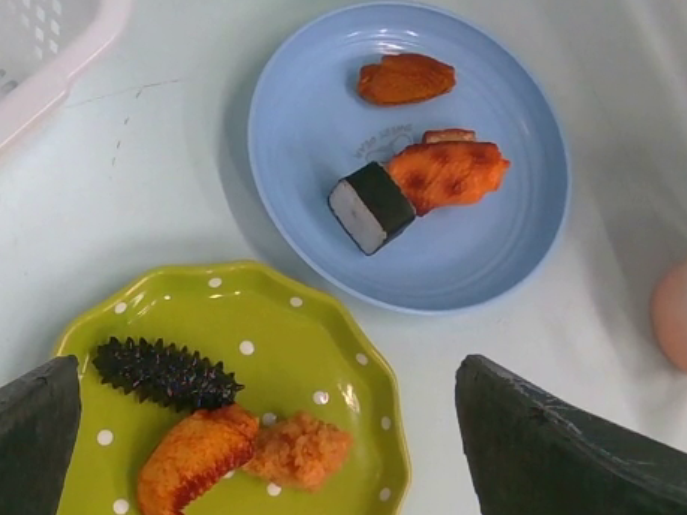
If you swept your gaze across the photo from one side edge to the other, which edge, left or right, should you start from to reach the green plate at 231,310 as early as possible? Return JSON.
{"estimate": "left"}

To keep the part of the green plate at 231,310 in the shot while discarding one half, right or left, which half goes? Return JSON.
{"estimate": "right"}

